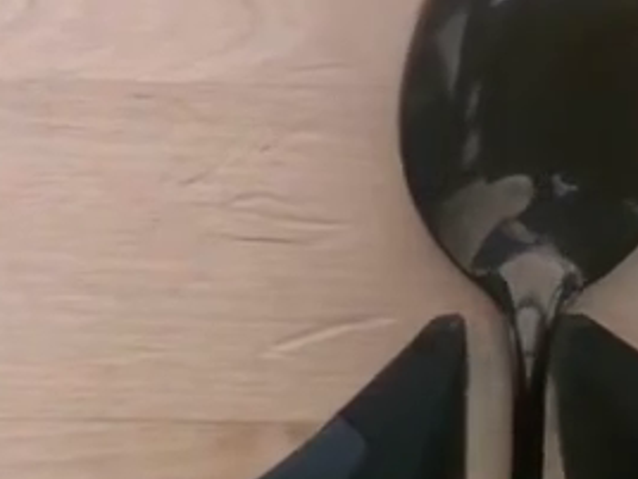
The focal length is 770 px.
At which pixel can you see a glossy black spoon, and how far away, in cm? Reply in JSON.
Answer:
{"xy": [551, 70], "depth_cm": 9.0}

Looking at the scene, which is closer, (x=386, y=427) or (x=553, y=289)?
(x=386, y=427)

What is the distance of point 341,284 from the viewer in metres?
0.110

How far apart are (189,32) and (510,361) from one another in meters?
0.064

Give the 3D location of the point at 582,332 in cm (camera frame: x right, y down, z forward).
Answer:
(3.1, 1.1, 8.9)

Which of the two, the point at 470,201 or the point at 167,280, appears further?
the point at 167,280

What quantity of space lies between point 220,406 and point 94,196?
35 mm

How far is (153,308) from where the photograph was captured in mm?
116

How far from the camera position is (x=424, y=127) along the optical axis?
9.6cm

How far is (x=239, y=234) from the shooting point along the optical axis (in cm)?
11.3

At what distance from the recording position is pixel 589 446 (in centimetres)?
8.2

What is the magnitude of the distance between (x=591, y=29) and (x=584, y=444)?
0.161ft

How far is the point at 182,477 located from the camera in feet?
0.381

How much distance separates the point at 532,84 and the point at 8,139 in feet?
0.247

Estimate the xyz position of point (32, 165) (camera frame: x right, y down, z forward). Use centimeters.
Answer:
(-4.0, -1.1, 11.8)

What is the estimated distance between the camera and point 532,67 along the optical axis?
9.1cm

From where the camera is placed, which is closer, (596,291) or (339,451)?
(339,451)

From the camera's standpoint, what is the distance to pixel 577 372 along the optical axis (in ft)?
0.275
